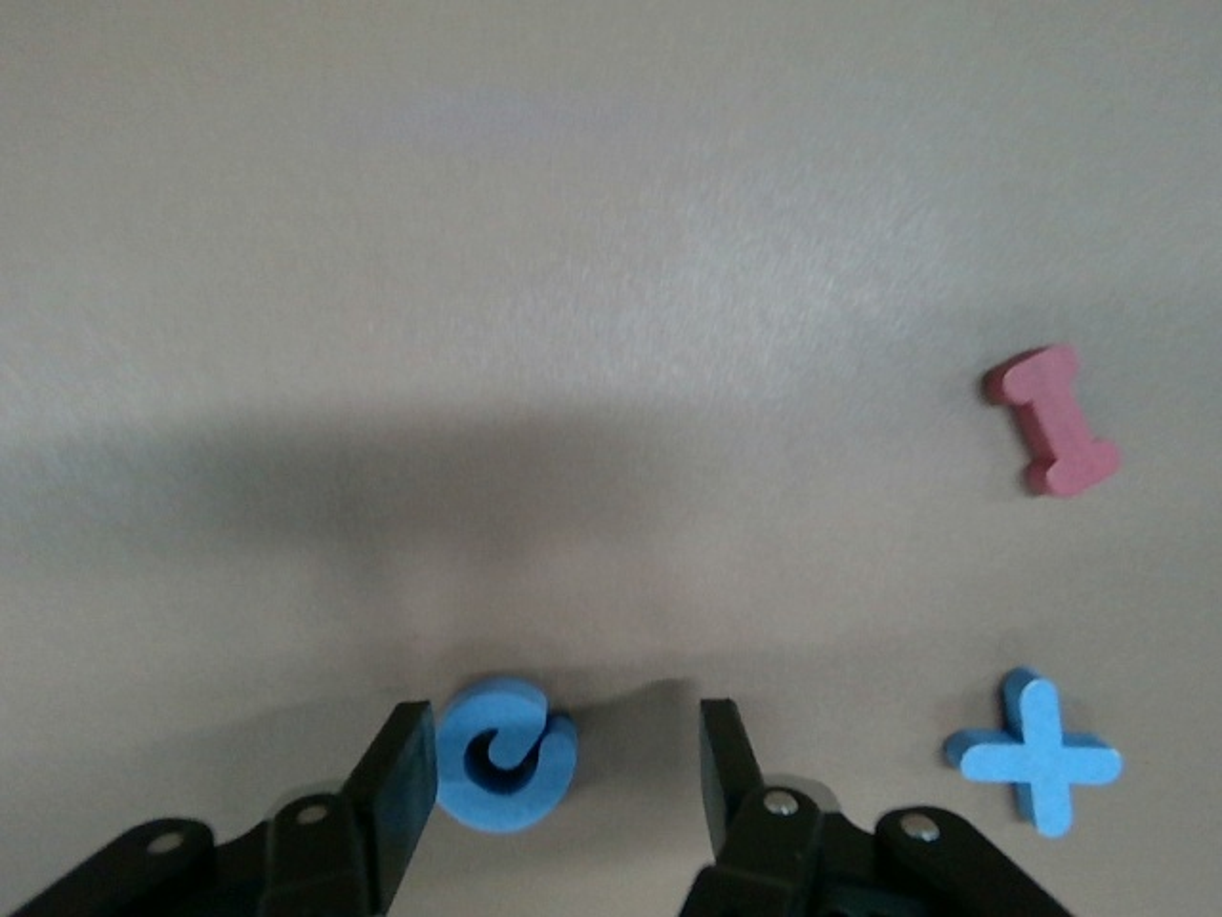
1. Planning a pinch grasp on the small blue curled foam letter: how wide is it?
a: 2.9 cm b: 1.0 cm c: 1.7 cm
a
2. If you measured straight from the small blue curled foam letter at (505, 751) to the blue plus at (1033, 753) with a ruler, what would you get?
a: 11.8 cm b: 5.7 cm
a
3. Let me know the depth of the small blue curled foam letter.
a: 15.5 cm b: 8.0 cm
a
